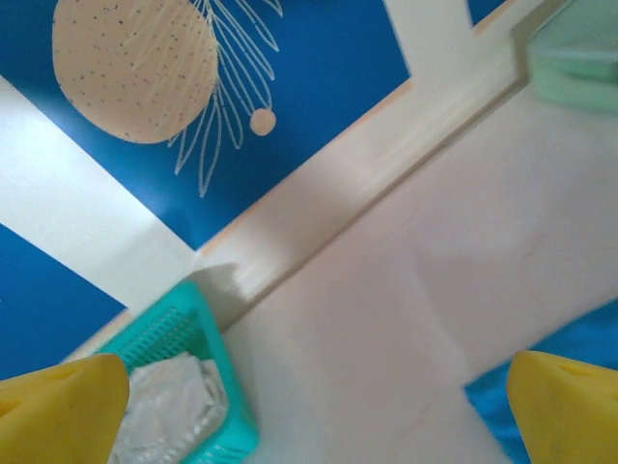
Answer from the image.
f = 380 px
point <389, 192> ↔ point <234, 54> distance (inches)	12.5
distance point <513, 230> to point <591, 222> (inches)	3.1
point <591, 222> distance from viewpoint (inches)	16.6
